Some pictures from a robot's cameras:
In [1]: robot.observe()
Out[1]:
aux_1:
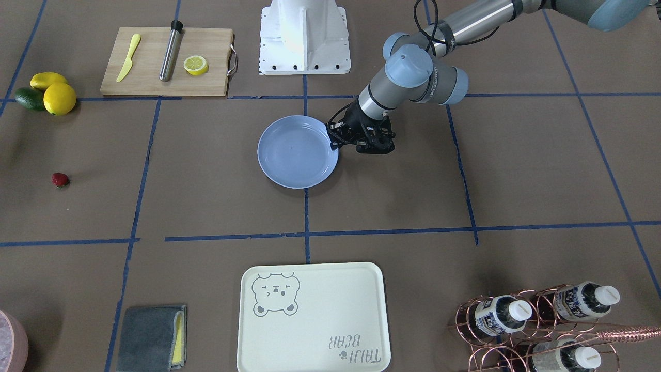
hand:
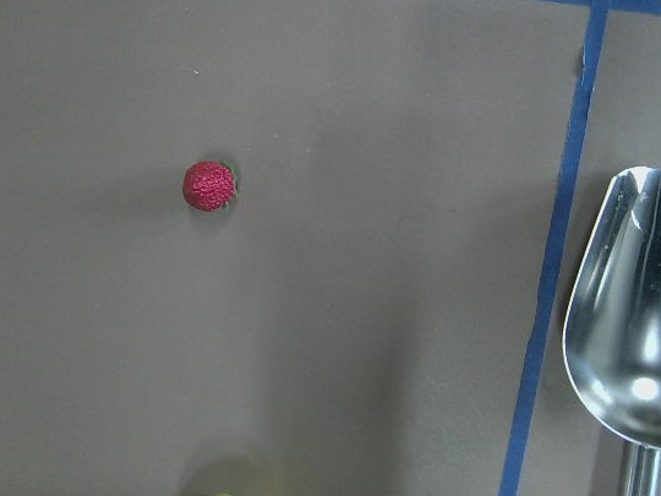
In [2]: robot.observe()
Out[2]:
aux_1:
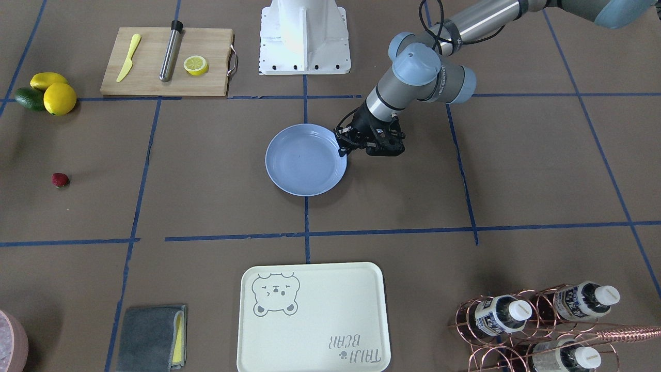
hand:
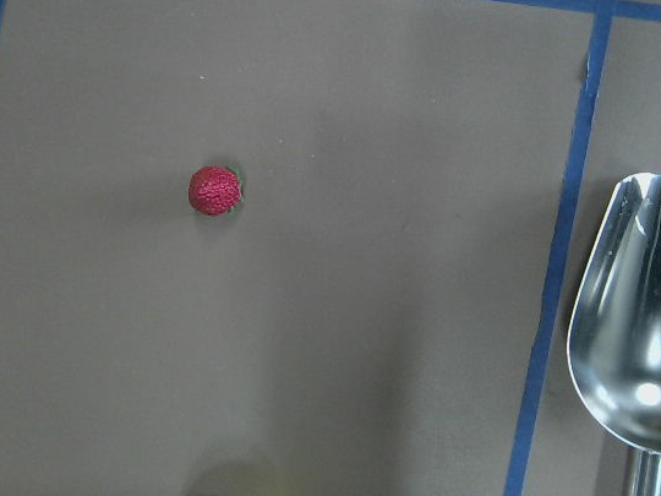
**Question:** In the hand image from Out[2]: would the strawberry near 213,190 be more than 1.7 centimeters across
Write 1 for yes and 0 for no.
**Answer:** 1

